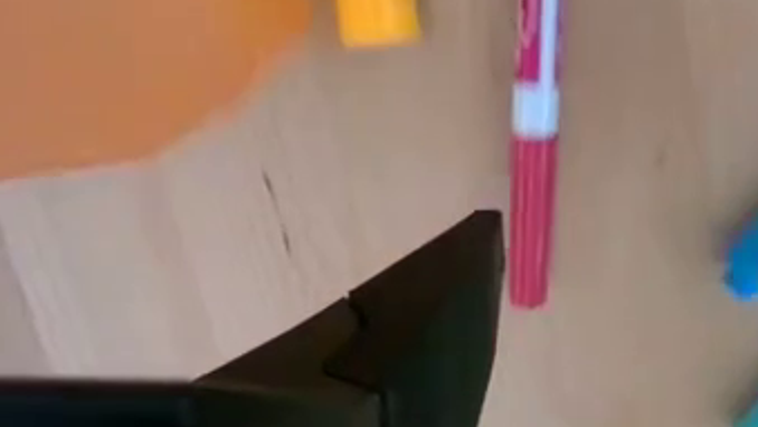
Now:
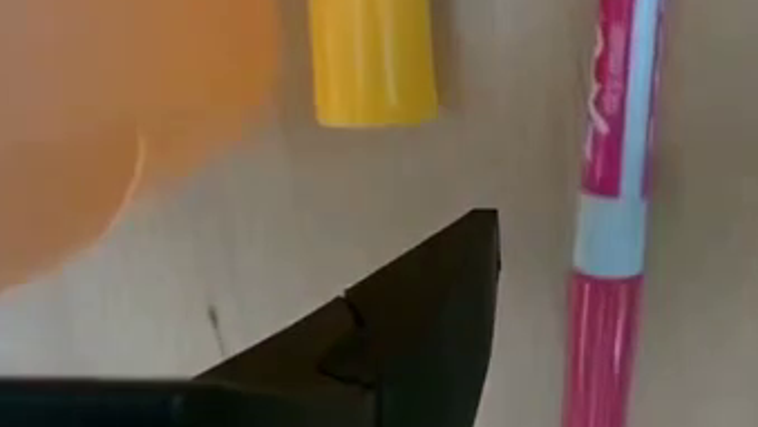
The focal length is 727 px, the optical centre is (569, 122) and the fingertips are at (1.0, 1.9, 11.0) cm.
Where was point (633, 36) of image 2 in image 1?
out of view
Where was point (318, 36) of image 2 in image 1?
out of view
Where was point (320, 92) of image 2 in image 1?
[343, 22]
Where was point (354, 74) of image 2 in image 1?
[364, 8]
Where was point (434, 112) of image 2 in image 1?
[417, 34]
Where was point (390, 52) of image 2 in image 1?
out of view
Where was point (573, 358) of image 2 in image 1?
[515, 194]
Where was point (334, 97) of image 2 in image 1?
[352, 24]
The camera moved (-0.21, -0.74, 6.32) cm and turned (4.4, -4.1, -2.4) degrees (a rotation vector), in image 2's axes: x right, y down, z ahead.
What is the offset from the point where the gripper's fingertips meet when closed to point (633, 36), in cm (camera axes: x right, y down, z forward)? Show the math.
Same point in image 1: out of view, so can't triangulate
Depth ≈ 11.0 cm
Right of the camera = (x - centre x) * depth / focal length = (633 - 569) * 11.0 / 727 = 1.0 cm
Down from the camera = (y - centre y) * depth / focal length = (36 - 122) * 11.0 / 727 = -1.3 cm
From the fingertips = (right, down, depth) - fingertips = (1.0, -1.3, 11.0) - (1.0, 1.9, 11.0) = (0.0, -3.2, 0.0) cm
Would closing now pinch that exact spot? no
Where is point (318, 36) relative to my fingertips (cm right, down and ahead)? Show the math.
Same point in image 1: out of view, so can't triangulate
Depth ≈ 10.8 cm
Right of the camera = (x - centre x) * depth / focal length = (318 - 569) * 10.8 / 727 = -3.7 cm
Down from the camera = (y - centre y) * depth / focal length = (36 - 122) * 10.8 / 727 = -1.3 cm
From the fingertips = (right, down, depth) - fingertips = (-3.7, -1.3, 10.8) - (1.0, 1.9, 11.0) = (-4.7, -3.2, -0.2) cm
Would closing now pinch that exact spot? no
